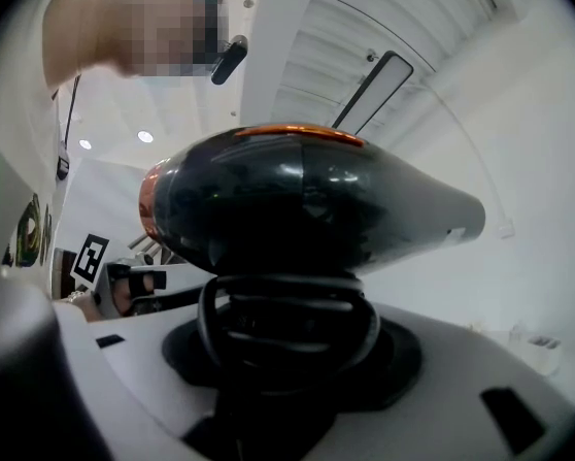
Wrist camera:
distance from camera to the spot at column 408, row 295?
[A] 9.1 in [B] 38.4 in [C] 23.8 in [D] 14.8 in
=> [B]
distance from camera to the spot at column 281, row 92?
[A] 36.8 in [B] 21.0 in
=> [A]
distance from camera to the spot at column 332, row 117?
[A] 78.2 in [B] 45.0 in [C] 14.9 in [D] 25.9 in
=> [B]
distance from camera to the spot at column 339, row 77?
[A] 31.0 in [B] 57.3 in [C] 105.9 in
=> [A]
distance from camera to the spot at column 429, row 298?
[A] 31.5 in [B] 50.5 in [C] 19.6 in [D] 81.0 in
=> [A]
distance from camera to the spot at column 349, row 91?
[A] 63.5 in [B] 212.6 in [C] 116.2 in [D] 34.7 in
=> [D]
